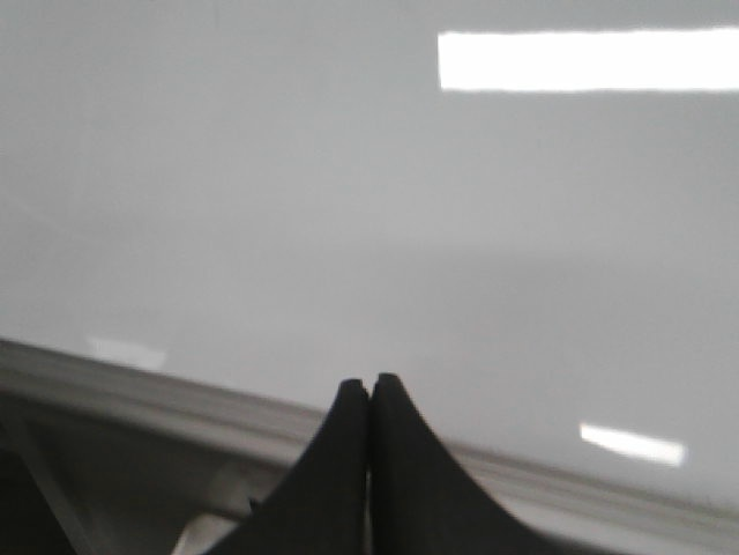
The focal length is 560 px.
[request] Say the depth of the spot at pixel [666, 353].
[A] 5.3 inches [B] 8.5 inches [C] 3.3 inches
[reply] [B] 8.5 inches
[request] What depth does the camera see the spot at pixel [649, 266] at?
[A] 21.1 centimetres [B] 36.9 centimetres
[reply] [A] 21.1 centimetres
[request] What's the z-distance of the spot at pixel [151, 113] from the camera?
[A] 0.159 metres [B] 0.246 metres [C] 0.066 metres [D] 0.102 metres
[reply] [B] 0.246 metres
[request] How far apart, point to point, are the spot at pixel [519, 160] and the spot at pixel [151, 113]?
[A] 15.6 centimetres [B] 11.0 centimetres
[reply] [A] 15.6 centimetres
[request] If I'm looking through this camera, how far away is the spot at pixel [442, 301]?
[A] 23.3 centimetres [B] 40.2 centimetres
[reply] [A] 23.3 centimetres
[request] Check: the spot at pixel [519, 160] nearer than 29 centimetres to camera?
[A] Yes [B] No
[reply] [A] Yes
